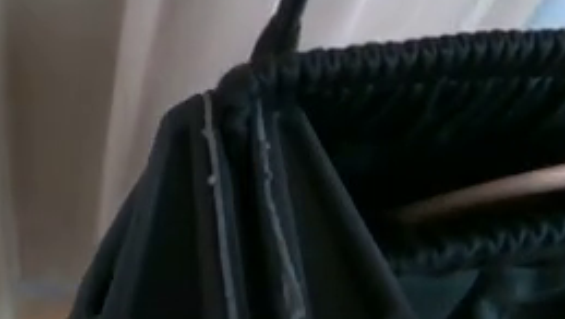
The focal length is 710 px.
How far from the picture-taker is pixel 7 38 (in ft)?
2.40

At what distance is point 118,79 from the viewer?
2.912ft

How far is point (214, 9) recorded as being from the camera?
2.916 ft

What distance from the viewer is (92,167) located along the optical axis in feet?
3.31

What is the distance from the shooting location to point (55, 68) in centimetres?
81.2

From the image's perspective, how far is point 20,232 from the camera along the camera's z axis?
1.05m
